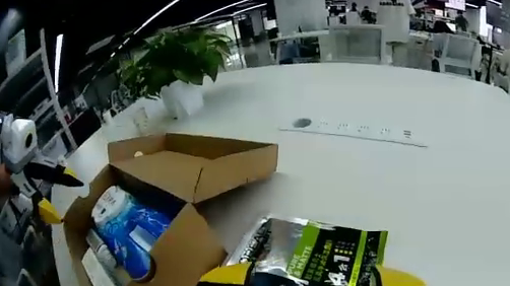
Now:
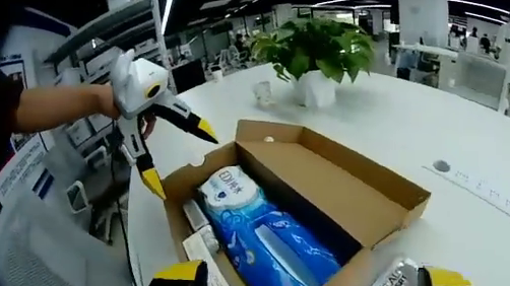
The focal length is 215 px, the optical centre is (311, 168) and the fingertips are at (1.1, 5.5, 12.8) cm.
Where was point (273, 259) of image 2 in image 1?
[136, 245]
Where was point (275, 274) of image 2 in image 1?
[139, 256]
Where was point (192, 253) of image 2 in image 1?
[88, 266]
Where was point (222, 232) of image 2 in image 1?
[110, 243]
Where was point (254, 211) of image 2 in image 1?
[126, 215]
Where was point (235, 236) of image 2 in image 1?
[115, 241]
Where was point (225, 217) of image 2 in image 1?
[107, 229]
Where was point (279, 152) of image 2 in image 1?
[146, 161]
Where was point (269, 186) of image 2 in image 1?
[138, 191]
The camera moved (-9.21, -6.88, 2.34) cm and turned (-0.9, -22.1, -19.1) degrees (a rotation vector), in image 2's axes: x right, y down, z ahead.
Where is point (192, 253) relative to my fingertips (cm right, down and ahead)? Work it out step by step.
Same point in image 1: (88, 266)
Lens distortion: too large to triangulate
Depth by eye ~ 20.9 cm
Right of the camera ~ -13.8 cm
Down from the camera ~ 9.9 cm
From the fingertips = (right, down, depth) - fingertips = (-13.8, 9.9, 20.9) - (1.1, 5.5, 12.8) = (-14.9, 4.4, 8.1) cm
Would the fingertips close on that exact spot? no
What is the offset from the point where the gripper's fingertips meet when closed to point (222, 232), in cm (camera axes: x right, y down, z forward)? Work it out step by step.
Same point in image 1: (110, 243)
Lens distortion: too large to triangulate
Depth by eye ~ 26.0 cm
Right of the camera ~ -11.7 cm
Down from the camera ~ 8.6 cm
From the fingertips = (right, down, depth) - fingertips = (-11.7, 8.6, 26.0) - (1.1, 5.5, 12.8) = (-12.8, 3.1, 13.2) cm
Would the fingertips close on that exact spot? no
